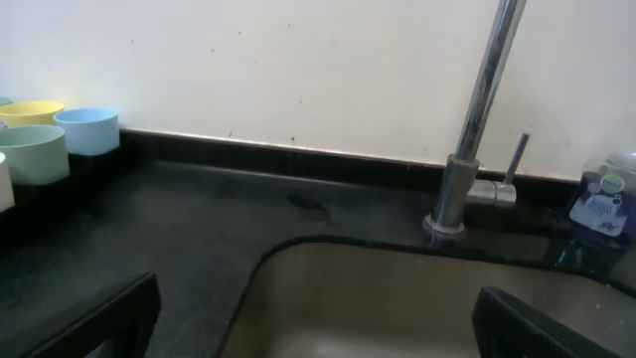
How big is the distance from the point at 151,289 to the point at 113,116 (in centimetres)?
46.2

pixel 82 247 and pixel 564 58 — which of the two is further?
pixel 564 58

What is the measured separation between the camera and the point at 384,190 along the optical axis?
50.7cm

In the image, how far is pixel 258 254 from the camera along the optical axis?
0.36 m

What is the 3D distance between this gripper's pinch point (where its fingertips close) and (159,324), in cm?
23.6

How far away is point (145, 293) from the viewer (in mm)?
91

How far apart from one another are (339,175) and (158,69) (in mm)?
313

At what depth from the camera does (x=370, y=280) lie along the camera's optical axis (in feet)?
1.12

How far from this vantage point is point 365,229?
41.8 cm

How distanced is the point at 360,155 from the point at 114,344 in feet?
1.47

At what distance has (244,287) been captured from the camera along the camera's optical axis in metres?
0.32

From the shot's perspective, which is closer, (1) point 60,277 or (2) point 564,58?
(1) point 60,277

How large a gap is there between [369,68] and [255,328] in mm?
352

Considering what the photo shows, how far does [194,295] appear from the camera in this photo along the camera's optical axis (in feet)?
1.00

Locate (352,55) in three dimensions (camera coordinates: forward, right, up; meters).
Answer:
(0.442, 0.049, 0.173)

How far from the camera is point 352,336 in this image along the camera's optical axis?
281 mm

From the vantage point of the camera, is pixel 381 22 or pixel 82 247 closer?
pixel 82 247

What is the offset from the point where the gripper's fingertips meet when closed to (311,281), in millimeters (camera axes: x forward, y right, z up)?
(237, -5, -68)

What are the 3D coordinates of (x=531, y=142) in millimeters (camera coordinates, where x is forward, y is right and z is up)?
(470, 312, 58)

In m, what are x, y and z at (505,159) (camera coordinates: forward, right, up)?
(0.486, 0.283, 0.034)

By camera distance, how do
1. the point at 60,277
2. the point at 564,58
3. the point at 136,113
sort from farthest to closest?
the point at 136,113, the point at 564,58, the point at 60,277

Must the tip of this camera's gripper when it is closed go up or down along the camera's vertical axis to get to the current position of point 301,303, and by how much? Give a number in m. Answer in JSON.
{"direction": "down", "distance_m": 0.081}

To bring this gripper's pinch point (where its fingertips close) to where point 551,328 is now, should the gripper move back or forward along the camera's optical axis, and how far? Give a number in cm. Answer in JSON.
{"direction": "back", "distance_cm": 2.6}

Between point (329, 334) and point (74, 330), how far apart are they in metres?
0.25

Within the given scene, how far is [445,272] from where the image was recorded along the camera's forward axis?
0.36 m

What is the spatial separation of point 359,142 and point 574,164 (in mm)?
320

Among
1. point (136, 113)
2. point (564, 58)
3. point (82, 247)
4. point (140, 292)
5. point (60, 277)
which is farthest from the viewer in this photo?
point (136, 113)
